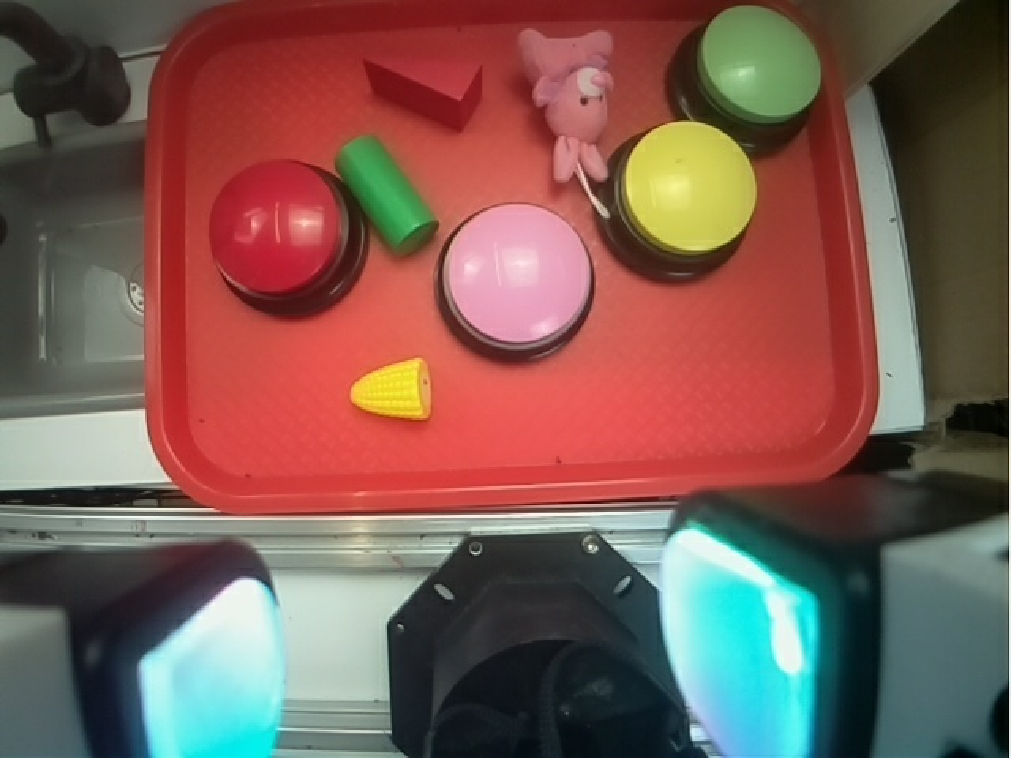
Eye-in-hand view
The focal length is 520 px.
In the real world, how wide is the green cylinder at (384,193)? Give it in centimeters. Around 2.9 centimeters, I'd say.
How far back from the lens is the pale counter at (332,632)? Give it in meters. Roughly 0.288 meters from the viewpoint.
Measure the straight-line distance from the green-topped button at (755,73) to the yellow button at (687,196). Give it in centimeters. The distance is about 8.7 centimeters.
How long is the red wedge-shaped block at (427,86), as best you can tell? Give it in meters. Roughly 0.065 meters.
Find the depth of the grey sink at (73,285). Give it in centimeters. About 30.6 centimeters.
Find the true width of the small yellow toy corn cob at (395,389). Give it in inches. Around 1.1 inches across.
